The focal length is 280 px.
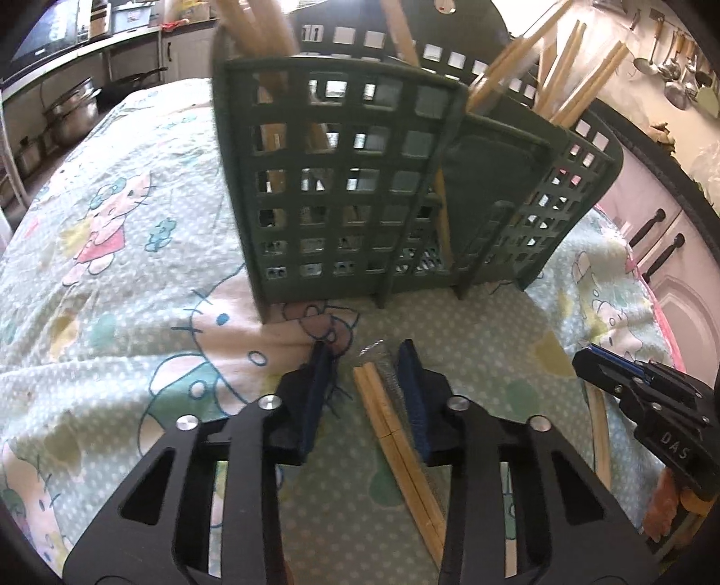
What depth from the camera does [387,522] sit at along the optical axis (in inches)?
3.08

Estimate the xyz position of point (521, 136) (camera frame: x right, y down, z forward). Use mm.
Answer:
(55, -52, 73)

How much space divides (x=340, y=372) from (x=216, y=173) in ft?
0.56

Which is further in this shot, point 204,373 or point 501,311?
point 501,311

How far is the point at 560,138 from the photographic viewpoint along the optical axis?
0.239 ft

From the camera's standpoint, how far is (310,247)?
10.5cm

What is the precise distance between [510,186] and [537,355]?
0.328 ft

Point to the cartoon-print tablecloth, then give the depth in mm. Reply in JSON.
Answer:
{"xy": [126, 234], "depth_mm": 132}

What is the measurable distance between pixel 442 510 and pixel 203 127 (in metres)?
0.36

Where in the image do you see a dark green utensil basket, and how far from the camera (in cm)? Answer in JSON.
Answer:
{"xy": [405, 189], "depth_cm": 8.8}

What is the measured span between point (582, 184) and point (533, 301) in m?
0.09

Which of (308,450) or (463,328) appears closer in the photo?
(308,450)

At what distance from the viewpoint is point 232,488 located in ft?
0.15

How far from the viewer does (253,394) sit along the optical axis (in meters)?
0.10

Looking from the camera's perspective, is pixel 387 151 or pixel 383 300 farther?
pixel 383 300

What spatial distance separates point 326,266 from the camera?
4.44 inches

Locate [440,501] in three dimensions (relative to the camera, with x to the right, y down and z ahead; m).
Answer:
(0.033, 0.087, 0.085)

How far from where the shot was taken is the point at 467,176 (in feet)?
0.29

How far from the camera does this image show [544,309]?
0.16 m
